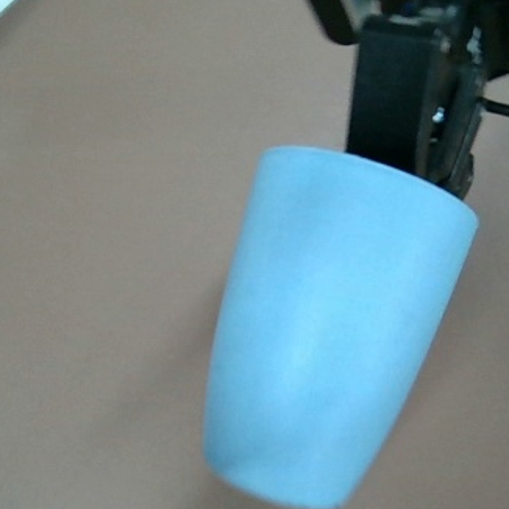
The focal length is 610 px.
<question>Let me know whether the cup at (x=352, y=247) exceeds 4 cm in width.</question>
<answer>Yes.</answer>
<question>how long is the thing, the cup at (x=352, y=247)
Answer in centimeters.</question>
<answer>14.9</answer>
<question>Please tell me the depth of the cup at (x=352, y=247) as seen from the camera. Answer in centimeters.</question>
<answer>25.0</answer>
